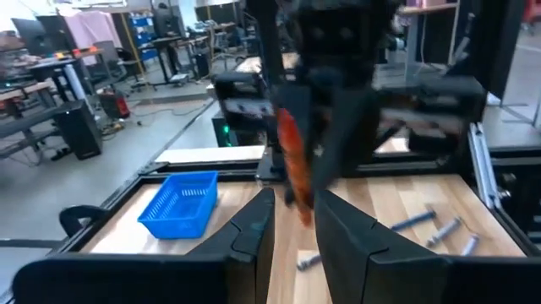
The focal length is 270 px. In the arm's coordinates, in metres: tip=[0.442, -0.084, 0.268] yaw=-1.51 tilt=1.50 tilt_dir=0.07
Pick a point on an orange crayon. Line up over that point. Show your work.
Orange crayon: at (292, 165)
Going straight down, the gripper lands: below the image
Gap right in the image ≈ 0.000 m
Gap up in the image ≈ 0.029 m
Image right, in the arm's axes = (cos(yaw), sin(yaw)) = (cos(-1.51), sin(-1.51)) = (0.061, -0.998)
Image up, in the arm's axes = (-sin(yaw), cos(yaw)) = (0.998, 0.061)
Move = gap right × image right + gap up × image up = 0.000 × (0.061, -0.998) + 0.029 × (0.998, 0.061) = (0.029, 0.002) m
Goal = tip + move = (0.442, -0.084) + (0.029, 0.002) = (0.471, -0.082) m
Length of the move = √(0.029² + 0.002²) = 0.029 m
Lined up before the move (within 0.02 m)? 0.029 ≥ 0.02, so no
